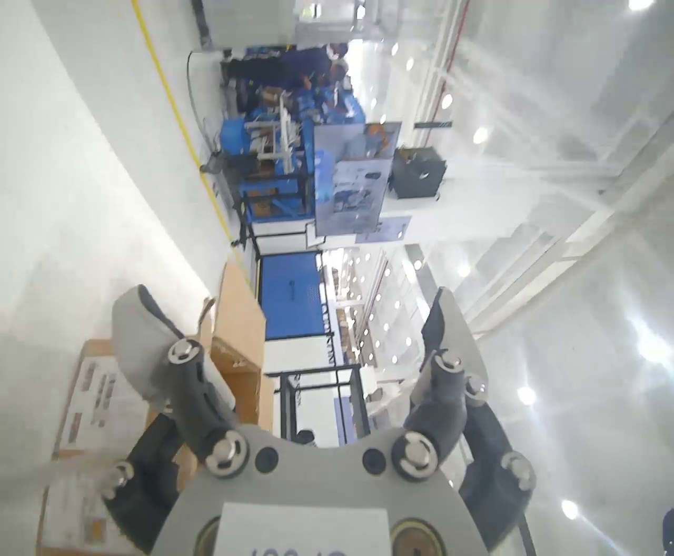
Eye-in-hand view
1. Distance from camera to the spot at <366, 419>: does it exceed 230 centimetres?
no
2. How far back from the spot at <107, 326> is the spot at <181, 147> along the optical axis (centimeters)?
158.0
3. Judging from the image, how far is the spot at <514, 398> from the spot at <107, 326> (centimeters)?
1010.2
